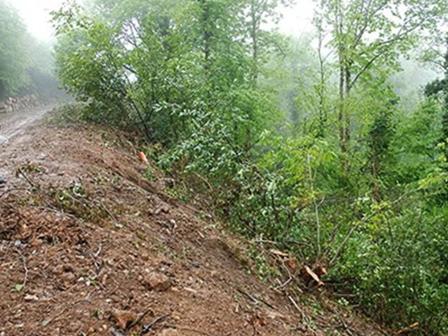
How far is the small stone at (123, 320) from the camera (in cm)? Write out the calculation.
Edges: (109, 317), (137, 317)
Real size: about 20.7 cm
Size in pixels = 137 - 109 = 28 px
Focal length: about 420 px
Distance from the camera = focal length * real size / size in pixels = 420 * 20.7 / 28 = 310.5 cm
